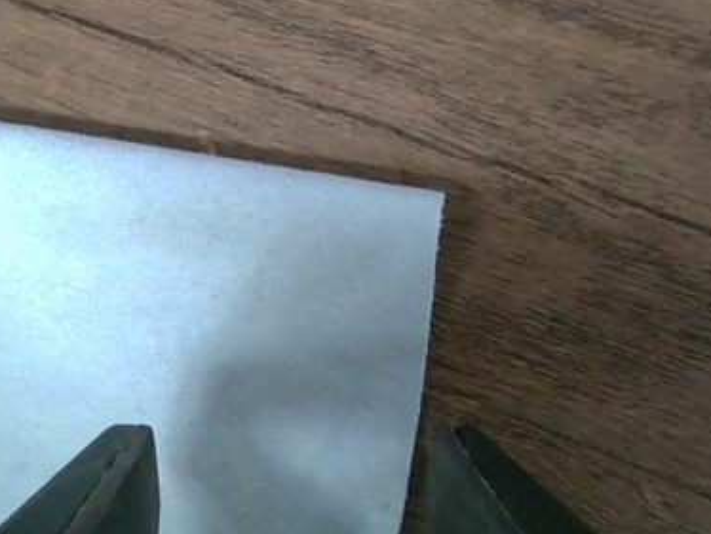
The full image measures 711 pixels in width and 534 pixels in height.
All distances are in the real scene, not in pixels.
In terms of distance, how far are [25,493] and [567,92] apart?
96 mm

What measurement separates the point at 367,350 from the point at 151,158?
0.133ft

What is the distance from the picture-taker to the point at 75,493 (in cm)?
7.3

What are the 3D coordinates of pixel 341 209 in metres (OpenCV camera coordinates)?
(-0.002, -0.008, 0.099)

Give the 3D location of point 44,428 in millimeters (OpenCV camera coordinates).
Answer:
(-46, 24, 109)

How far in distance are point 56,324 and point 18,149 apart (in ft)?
0.087

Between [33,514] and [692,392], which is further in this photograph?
[692,392]

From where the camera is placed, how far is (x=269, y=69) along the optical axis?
0.336 feet

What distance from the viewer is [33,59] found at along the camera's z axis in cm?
10.8

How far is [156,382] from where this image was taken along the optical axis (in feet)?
0.344

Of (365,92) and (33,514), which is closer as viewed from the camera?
(33,514)

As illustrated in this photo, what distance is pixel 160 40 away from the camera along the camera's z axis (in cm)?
10.5

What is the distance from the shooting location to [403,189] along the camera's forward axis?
0.326ft

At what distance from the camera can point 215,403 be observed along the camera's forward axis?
10.4cm

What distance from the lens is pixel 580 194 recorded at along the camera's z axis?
3.85 inches

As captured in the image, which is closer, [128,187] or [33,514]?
[33,514]

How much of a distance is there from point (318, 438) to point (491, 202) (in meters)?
0.039

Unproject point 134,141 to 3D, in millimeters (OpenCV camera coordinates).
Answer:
(-33, -19, 106)

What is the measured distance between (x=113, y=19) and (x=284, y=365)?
5.7 cm

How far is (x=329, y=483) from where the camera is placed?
10.3 cm

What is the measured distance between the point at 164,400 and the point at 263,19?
0.056m
